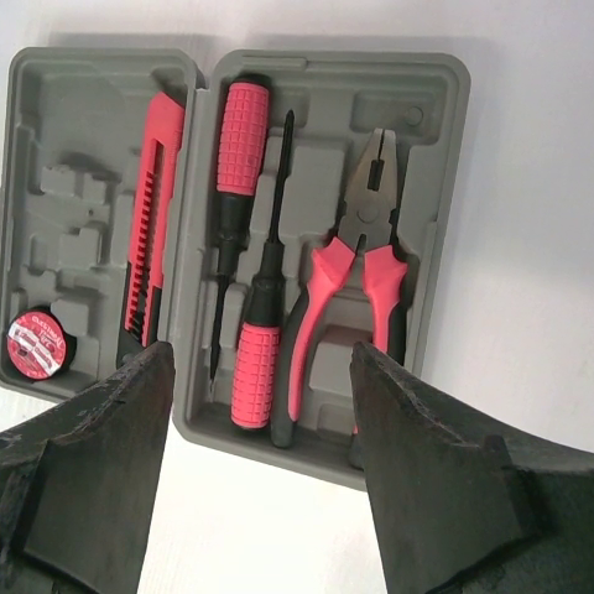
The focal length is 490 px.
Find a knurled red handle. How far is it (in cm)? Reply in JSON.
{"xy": [256, 353], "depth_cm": 24.2}
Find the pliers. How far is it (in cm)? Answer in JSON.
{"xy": [366, 222], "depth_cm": 22.3}
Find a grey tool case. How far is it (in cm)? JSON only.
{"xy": [56, 223], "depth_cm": 29.3}
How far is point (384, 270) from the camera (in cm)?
22.0
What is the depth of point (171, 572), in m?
0.297
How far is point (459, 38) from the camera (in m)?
0.224
